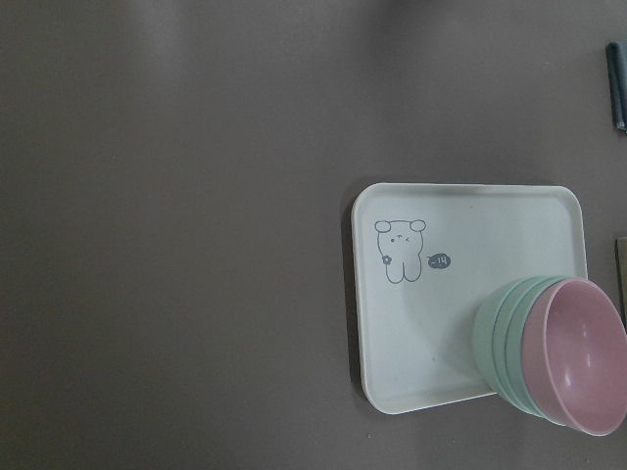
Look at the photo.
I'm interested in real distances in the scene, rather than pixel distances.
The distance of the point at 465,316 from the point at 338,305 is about 14.9 cm.
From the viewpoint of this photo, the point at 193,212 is 38.2 cm away.
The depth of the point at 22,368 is 32.7 cm.
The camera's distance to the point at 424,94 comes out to 48.1 cm.
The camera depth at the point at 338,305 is 42.6 cm.
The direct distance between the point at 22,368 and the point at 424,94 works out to 43.7 cm.
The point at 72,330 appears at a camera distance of 34.1 cm.
